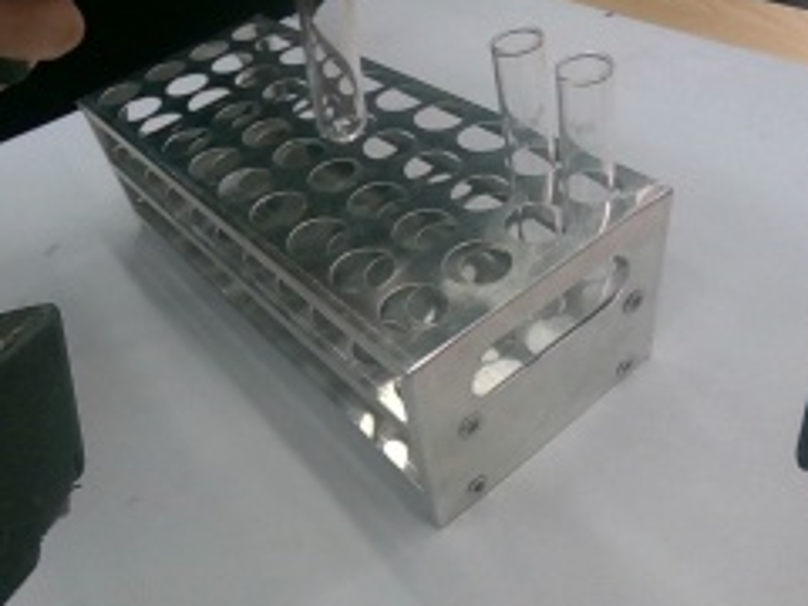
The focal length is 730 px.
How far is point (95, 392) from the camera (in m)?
0.30
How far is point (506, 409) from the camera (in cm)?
21.6
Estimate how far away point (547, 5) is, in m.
0.49
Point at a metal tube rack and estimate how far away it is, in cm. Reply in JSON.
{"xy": [516, 385], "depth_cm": 21.4}
